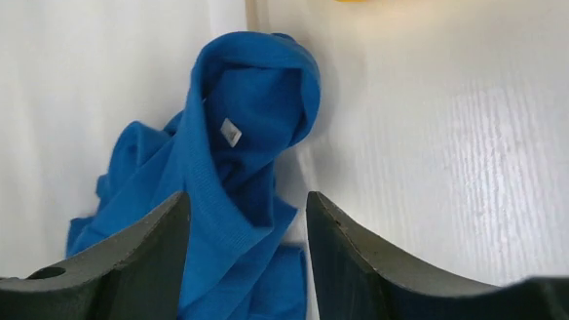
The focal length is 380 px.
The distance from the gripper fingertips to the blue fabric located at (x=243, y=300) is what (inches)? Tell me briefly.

The distance from the fingertips to the blue fabric located at (x=243, y=300) is 5.6 inches.

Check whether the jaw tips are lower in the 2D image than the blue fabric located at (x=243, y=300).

No.

